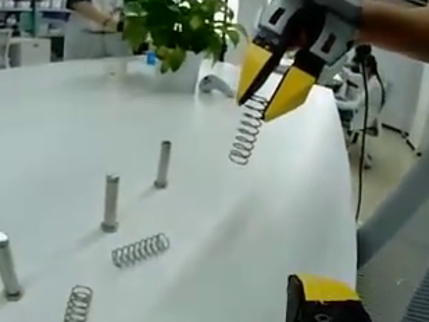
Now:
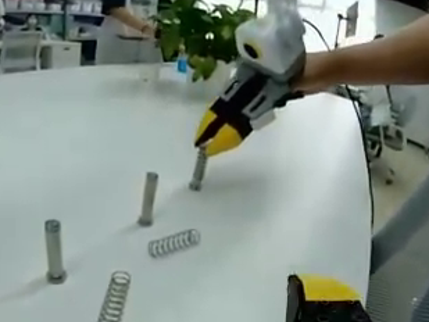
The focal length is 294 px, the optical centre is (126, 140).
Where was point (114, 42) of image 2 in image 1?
[81, 37]
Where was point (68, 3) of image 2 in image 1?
[37, 0]
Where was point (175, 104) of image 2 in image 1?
[140, 98]
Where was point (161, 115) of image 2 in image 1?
[128, 110]
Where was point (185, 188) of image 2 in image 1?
[151, 187]
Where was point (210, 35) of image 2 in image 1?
[178, 26]
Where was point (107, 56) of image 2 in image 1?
[74, 51]
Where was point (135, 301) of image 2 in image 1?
[98, 319]
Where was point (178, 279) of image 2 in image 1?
[145, 291]
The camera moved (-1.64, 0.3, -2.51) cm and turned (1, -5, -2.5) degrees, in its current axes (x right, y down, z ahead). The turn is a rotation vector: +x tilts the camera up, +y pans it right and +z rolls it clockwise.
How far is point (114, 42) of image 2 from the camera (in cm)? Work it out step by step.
In image 1: (81, 37)
Lens distortion: too large to triangulate
Estimated depth ≈ 159.8 cm
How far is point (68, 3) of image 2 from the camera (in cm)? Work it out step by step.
In image 1: (37, 0)
Lens distortion: too large to triangulate
Estimated depth ≈ 383.9 cm
